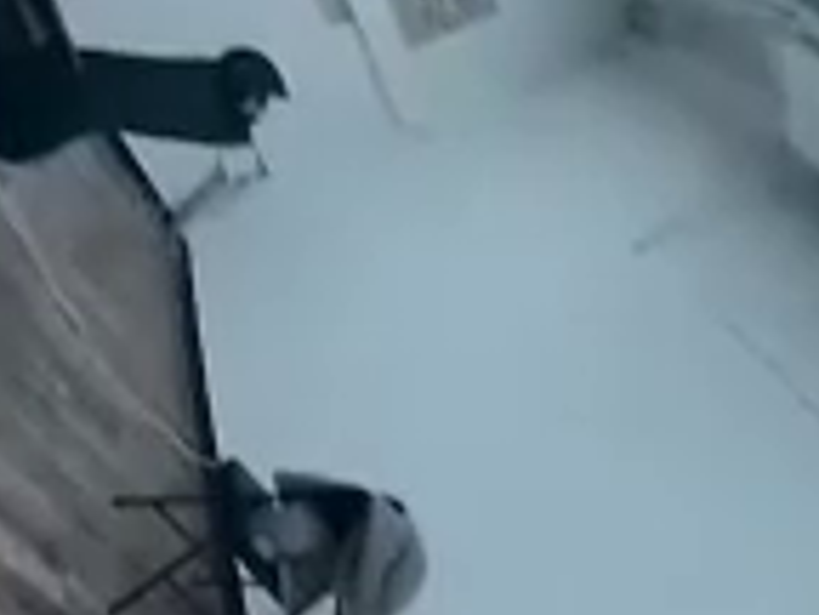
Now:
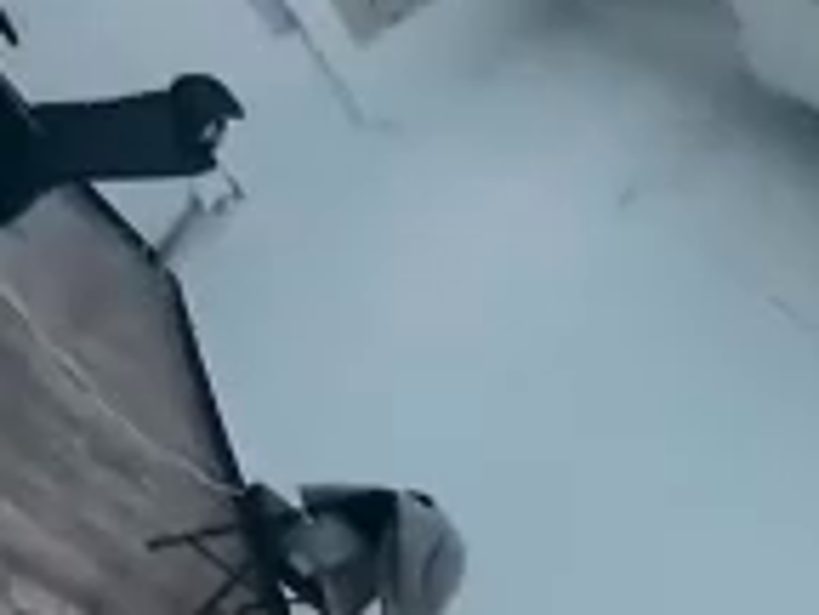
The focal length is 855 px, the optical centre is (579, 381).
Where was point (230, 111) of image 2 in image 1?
[273, 89]
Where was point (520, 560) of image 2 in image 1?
[482, 579]
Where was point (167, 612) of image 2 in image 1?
[122, 571]
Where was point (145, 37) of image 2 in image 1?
[201, 2]
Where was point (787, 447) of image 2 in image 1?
[763, 515]
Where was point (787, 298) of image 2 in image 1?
[786, 370]
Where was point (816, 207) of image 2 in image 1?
out of view
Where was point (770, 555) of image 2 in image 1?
out of view
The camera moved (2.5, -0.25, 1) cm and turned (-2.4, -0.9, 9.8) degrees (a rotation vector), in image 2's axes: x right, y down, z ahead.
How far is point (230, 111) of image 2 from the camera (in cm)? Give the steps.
In image 1: (273, 89)
Lens distortion: too large to triangulate
Depth by eye ≈ 249.0 cm
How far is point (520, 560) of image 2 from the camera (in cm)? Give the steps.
In image 1: (482, 579)
Lens distortion: small
Without the rotation = (482, 579) rotated by (2.4, 0.9, -9.8) degrees = (528, 554)
Shift in x = 528 - 520 = 8 px, too small to triangulate
Depth by eye ≈ 302.2 cm
